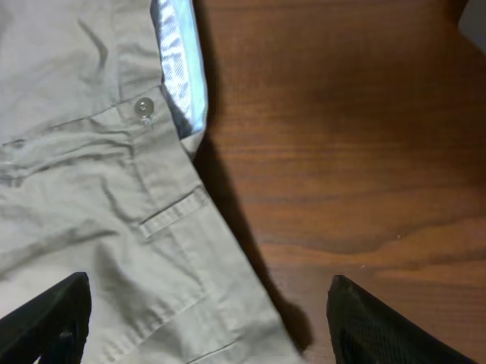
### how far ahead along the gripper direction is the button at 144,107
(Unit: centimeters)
18.9 centimeters

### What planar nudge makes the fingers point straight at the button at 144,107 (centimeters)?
Left by 5.2 centimeters, up by 1.7 centimeters

